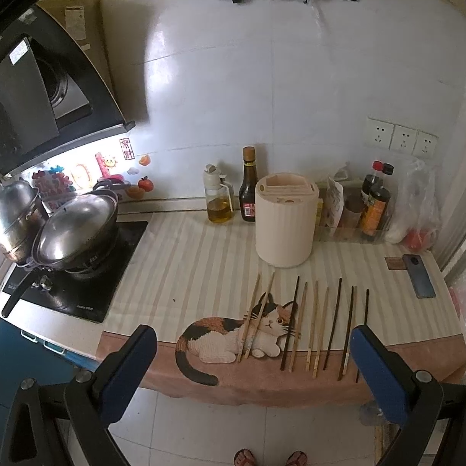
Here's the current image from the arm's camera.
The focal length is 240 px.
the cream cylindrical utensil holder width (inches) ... 5.6
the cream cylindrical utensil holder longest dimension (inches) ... 9.8
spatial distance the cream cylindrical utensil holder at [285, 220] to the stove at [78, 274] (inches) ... 25.9
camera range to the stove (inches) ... 24.0
